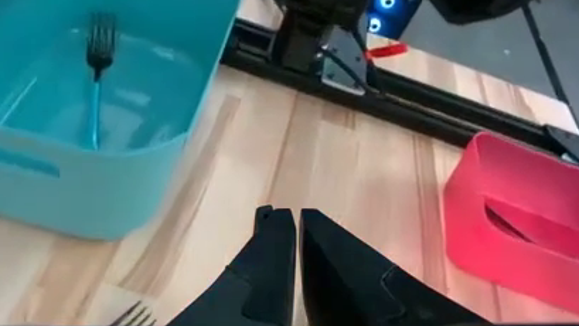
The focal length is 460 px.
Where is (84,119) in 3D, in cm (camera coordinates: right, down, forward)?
(-17.8, -3.8, 38.8)

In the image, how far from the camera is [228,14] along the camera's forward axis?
42.1 cm

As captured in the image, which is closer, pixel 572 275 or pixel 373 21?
pixel 572 275

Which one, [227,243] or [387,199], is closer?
[227,243]

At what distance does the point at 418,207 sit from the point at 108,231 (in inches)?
11.23

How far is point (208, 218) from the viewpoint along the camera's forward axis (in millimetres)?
369

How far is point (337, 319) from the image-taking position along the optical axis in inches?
3.10

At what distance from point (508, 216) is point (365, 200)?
0.161 metres

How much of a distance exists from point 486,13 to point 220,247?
0.239m

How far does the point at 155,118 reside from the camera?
0.417 meters

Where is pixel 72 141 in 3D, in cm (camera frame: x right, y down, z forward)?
(-18.0, -1.8, 37.0)

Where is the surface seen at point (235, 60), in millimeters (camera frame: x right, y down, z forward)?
(-59, -113, 501)

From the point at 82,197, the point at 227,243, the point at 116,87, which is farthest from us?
the point at 116,87

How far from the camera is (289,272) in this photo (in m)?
0.075

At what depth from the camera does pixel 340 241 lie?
0.089 metres

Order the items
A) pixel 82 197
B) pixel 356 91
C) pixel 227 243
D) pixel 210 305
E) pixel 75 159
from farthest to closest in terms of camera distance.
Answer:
pixel 356 91, pixel 227 243, pixel 82 197, pixel 75 159, pixel 210 305

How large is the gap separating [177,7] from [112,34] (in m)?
0.075

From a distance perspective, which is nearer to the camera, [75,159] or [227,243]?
[75,159]

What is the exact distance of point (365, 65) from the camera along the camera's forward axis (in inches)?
21.24

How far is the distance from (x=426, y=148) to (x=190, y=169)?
0.880 ft

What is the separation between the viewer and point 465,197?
0.415 m

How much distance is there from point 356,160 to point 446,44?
7.845ft

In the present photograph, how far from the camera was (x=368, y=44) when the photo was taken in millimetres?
589
